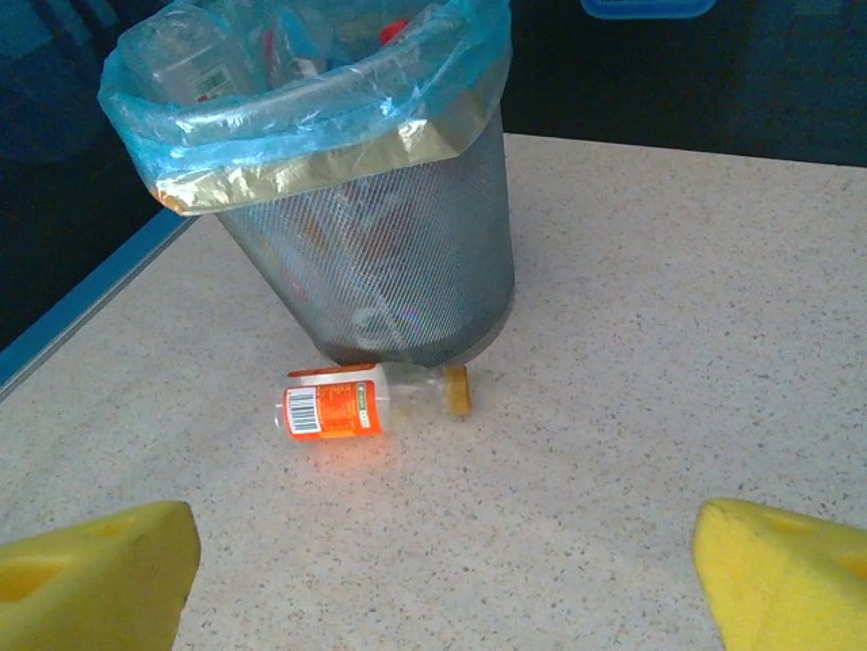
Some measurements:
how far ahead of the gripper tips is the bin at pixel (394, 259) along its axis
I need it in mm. 279 mm ahead.
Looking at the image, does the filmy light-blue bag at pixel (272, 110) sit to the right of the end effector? nope
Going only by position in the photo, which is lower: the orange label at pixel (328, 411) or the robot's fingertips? In the photo, the robot's fingertips appear lower than the orange label at pixel (328, 411).
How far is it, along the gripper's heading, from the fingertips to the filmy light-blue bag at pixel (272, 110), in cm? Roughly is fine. 21 cm from the fingertips.
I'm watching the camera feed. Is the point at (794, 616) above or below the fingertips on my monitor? In the picture, the point at (794, 616) is below the fingertips.
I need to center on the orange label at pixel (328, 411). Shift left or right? Pretty sure it's left.
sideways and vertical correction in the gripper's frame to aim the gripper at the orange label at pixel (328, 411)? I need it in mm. The gripper should go 87 mm left and 169 mm down.
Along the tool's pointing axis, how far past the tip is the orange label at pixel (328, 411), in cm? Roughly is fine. 28 cm along the approach axis.
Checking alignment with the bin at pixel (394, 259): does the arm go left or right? Left for the bin at pixel (394, 259).
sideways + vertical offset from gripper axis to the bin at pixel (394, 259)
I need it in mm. To line the gripper up with the bin at pixel (394, 259) in its own frame, it should move 30 mm left and 45 mm down.
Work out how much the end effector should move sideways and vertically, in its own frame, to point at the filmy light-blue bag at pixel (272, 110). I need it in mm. You'd move 83 mm left and 55 mm up.
